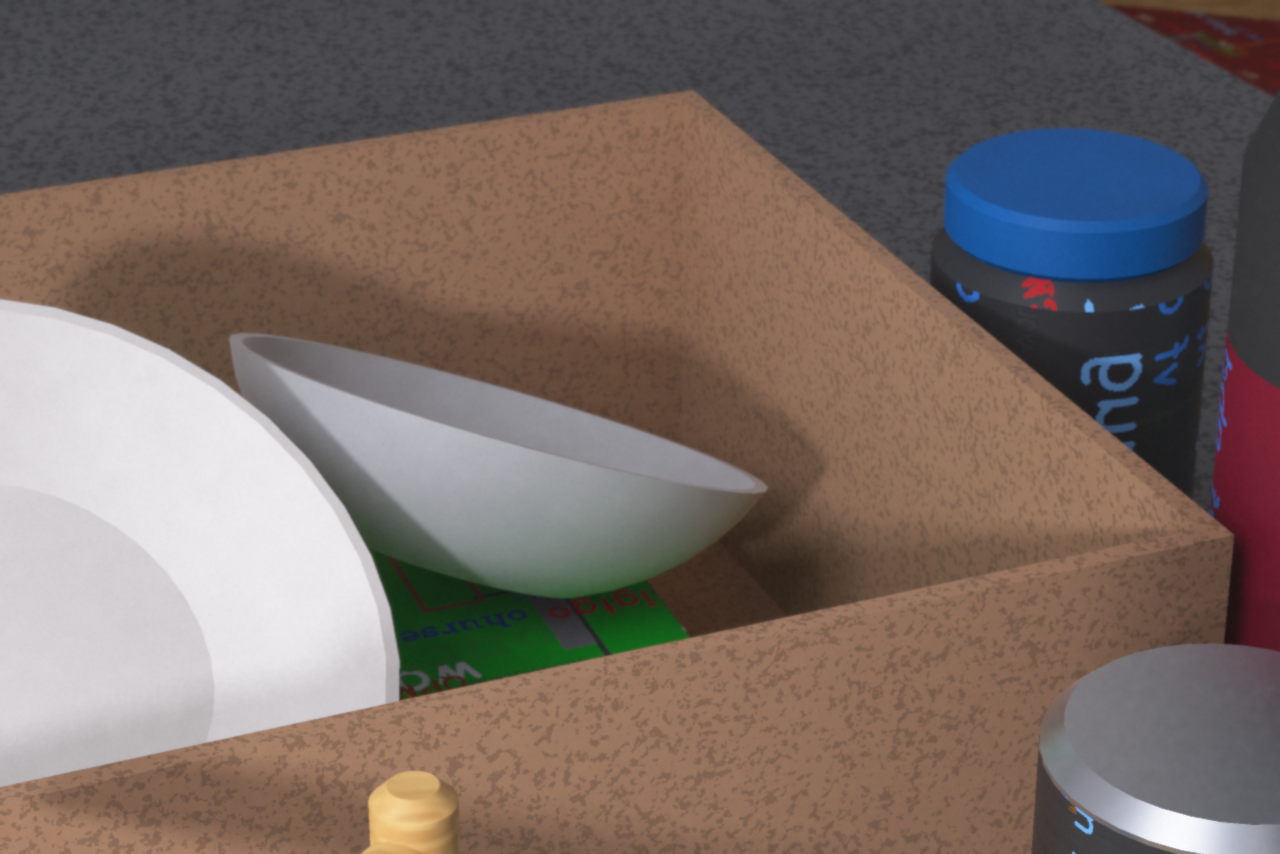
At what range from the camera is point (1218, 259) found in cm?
102.6

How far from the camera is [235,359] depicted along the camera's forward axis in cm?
72.3

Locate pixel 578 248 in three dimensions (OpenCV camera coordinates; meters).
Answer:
(-0.016, -0.046, 0.827)

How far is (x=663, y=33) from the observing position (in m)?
1.22

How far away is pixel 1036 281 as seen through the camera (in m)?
0.71

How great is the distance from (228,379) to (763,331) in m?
0.14

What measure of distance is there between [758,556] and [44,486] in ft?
0.75

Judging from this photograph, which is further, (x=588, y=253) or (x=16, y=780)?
(x=588, y=253)

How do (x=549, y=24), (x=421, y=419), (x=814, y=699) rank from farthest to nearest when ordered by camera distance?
(x=549, y=24), (x=421, y=419), (x=814, y=699)

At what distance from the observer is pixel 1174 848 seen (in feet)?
1.71

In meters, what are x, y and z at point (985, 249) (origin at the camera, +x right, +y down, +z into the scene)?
(0.078, -0.040, 0.715)

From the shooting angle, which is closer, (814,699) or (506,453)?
(814,699)

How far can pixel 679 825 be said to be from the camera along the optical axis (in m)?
0.59

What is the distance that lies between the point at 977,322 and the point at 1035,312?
0.051ft

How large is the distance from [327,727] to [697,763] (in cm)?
7.4

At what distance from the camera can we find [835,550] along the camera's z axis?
0.78m

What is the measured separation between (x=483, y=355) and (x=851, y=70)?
0.39 m

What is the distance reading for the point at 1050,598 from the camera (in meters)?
0.60

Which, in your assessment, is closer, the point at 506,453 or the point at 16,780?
the point at 16,780

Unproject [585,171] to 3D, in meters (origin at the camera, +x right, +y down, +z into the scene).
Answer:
(-0.014, -0.066, 0.818)

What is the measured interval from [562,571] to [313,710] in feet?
0.27

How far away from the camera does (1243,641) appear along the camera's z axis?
2.064 feet

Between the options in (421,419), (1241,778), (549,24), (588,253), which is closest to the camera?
(1241,778)
